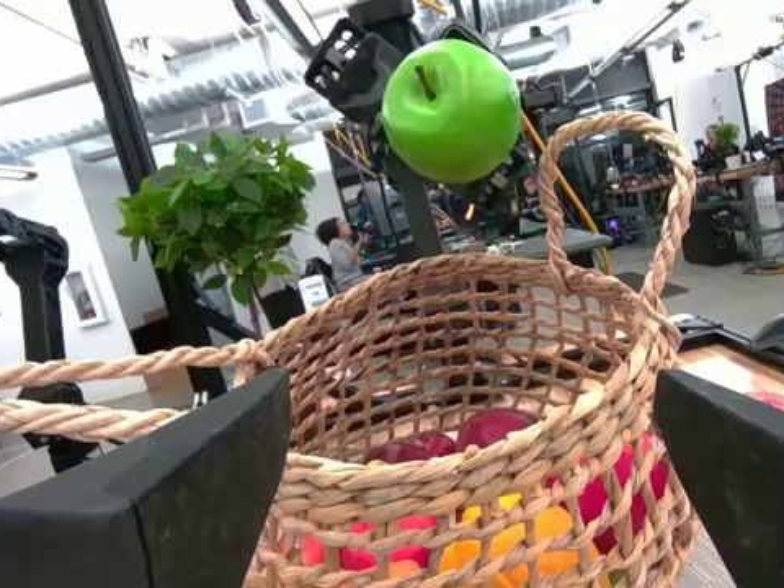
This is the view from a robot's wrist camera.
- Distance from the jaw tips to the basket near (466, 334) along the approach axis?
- 335 millimetres
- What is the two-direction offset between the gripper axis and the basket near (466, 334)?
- 17 millimetres right, 140 millimetres down
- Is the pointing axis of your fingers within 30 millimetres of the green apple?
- no
